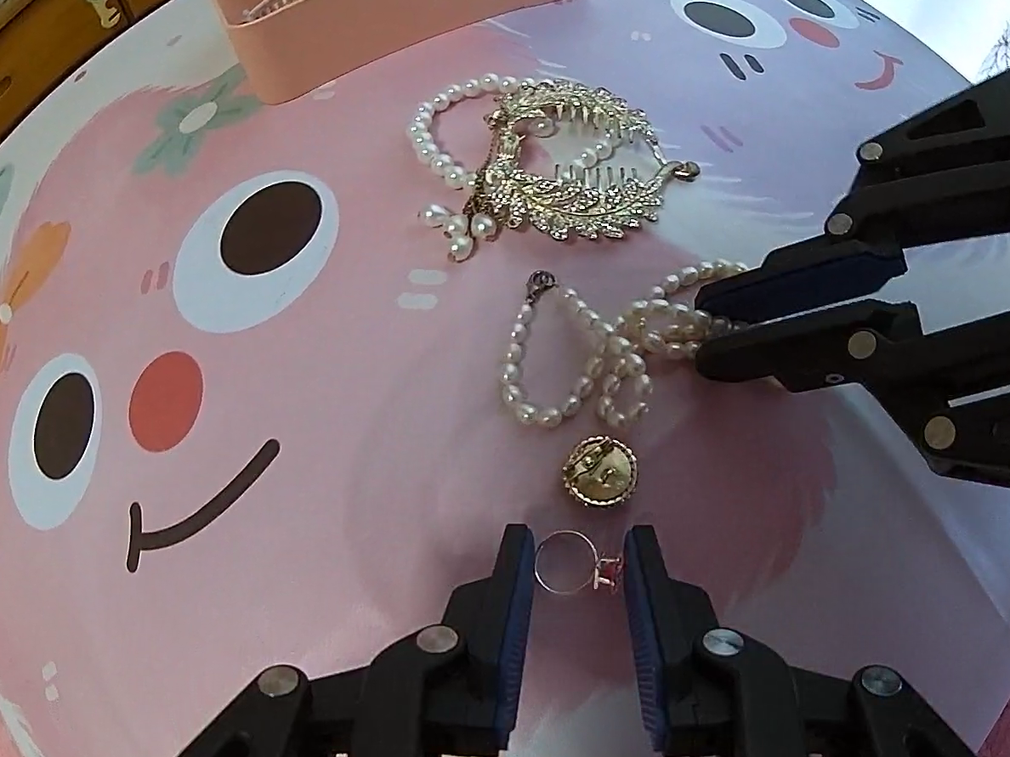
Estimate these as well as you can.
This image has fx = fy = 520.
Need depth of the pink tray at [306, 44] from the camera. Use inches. 6.1 in or so.
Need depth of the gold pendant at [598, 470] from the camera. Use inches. 5.3 in or so.
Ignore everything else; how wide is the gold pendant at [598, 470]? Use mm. I'd estimate 19 mm.
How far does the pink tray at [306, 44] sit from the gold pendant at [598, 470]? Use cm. Somewhere around 20.4 cm.
